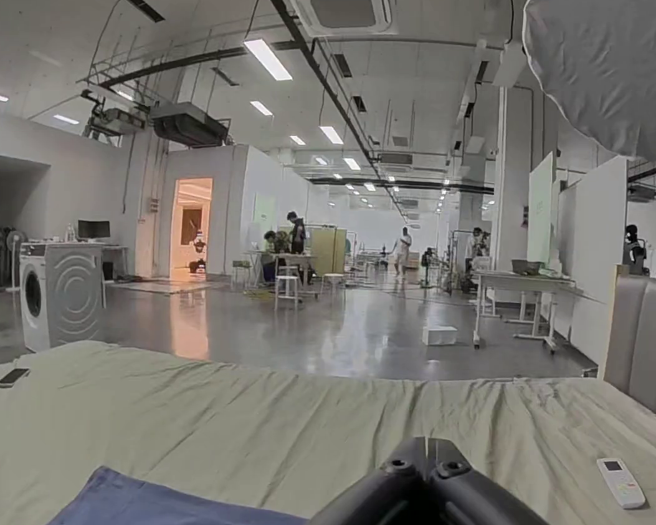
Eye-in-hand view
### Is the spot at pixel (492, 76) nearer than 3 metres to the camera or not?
Nope.

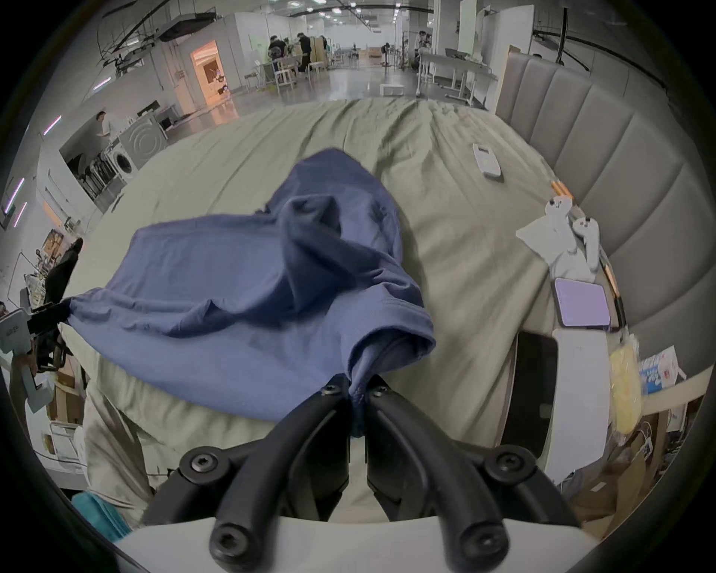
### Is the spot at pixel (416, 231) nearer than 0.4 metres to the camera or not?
Yep.

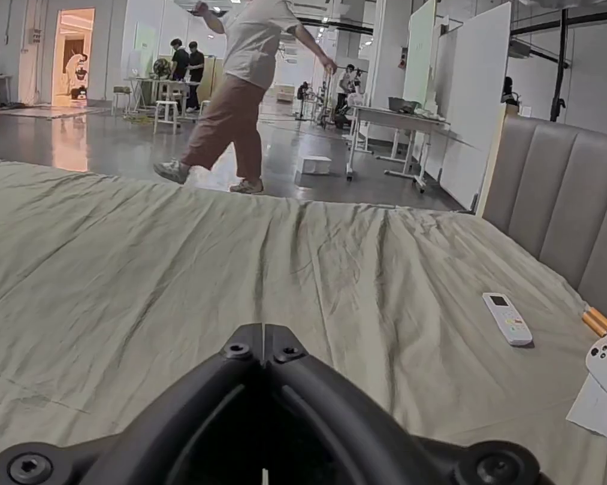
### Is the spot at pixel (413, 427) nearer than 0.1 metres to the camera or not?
Nope.

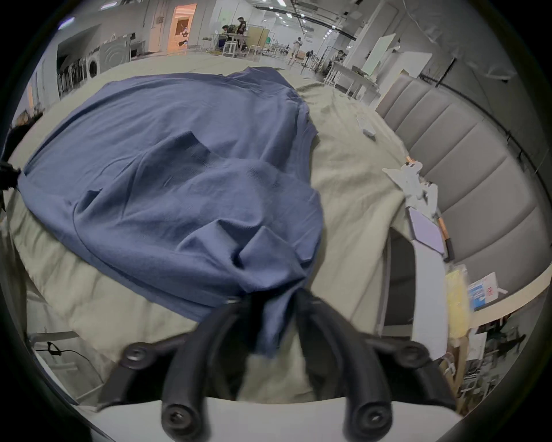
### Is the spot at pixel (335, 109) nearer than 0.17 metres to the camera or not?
Nope.

